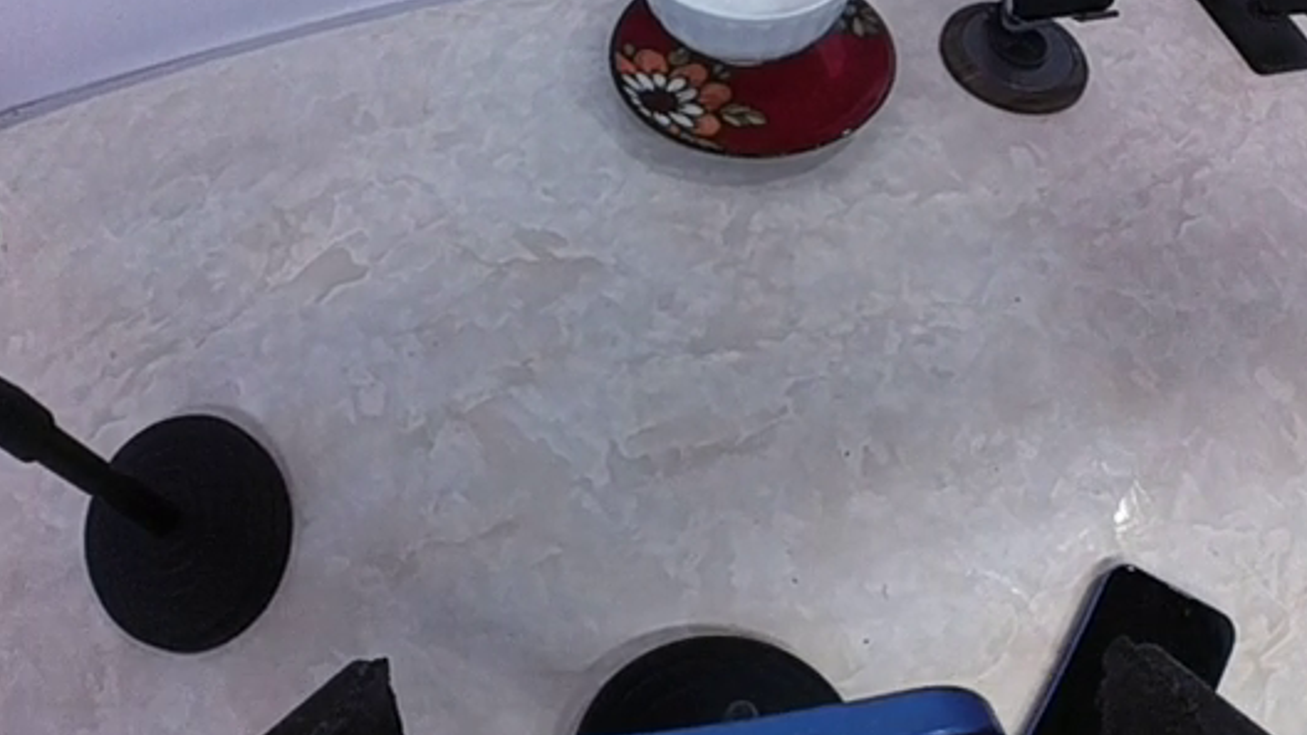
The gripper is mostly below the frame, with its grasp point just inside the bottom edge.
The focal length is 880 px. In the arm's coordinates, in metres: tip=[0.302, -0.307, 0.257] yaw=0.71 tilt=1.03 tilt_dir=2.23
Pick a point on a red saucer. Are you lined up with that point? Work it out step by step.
Red saucer: at (803, 102)
Going straight down, the gripper lands at: (753, 711)
Offset right in the image ≈ 0.051 m
Offset up in the image ≈ 0.325 m
Image right, in the arm's axes = (cos(yaw), sin(yaw)) = (cos(0.71), sin(0.71)) = (0.758, 0.652)
Image up, in the arm's axes = (-sin(yaw), cos(yaw)) = (-0.652, 0.758)
Move = offset right · image right + offset up · image up = 0.051 · (0.758, 0.652) + 0.325 · (-0.652, 0.758) = (-0.173, 0.280) m
Goal = tip + move = (0.302, -0.307) + (-0.173, 0.280) = (0.129, -0.027) m
Distance to move = √((-0.173)² + 0.280²) = 0.329 m
Lined up (within 0.02 m)? 0.329 ≥ 0.02, so no
